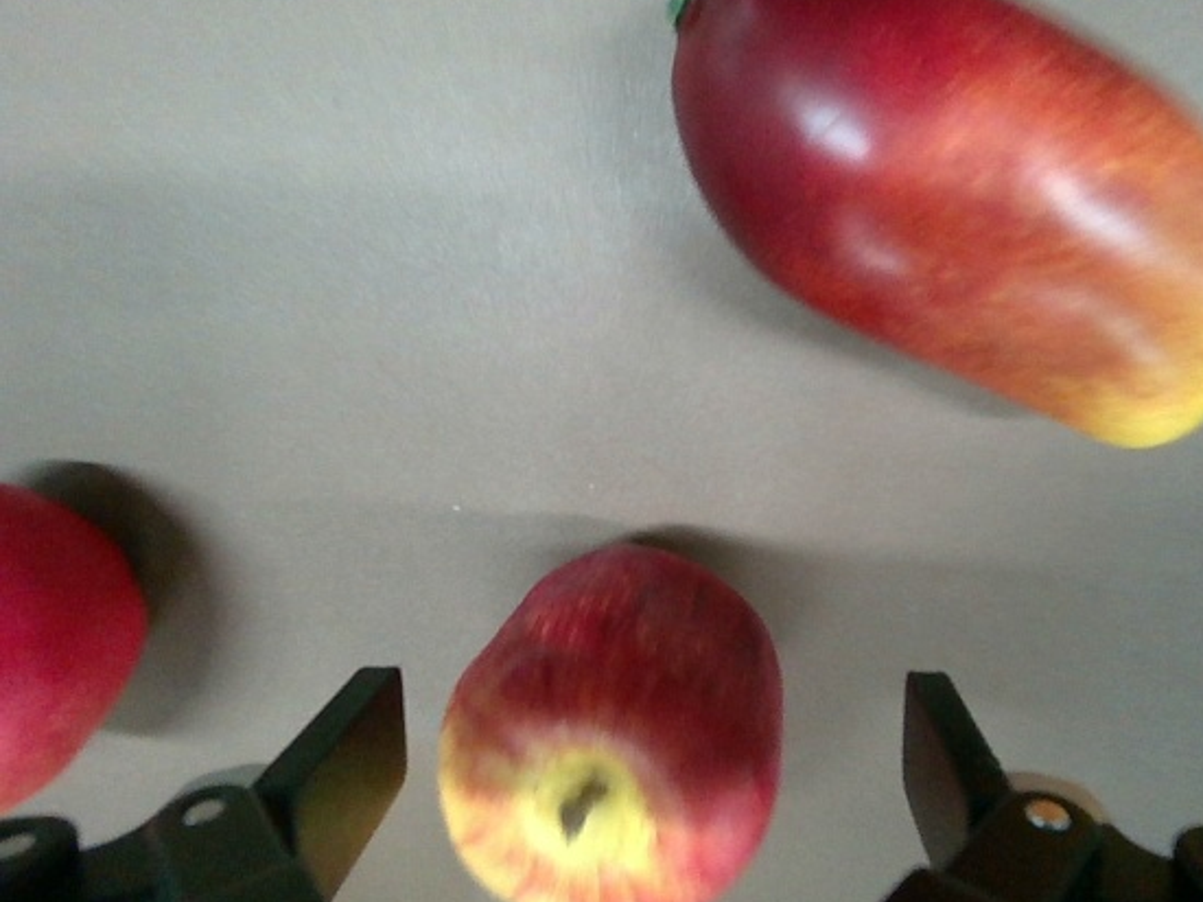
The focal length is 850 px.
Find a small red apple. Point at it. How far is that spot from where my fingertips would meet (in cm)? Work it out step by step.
Where the fingertips would meet: at (653, 717), depth: about 16.4 cm
Small red apple: at (613, 725), depth: about 14.8 cm
Ahead = object depth - fingertip depth = 14.8 - 16.4 = -1.6 cm
Right of the fingertips: about -0.6 cm
Down from the fingertips: about -0.5 cm
Straight-line distance = sqrt(ahead^2 + right^2 + down^2) = sqrt((-1.6)^2 + (-0.6)^2 + (-0.5)^2) = 1.8 cm
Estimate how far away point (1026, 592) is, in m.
0.20
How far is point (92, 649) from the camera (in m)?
0.20
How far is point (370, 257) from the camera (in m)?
0.20
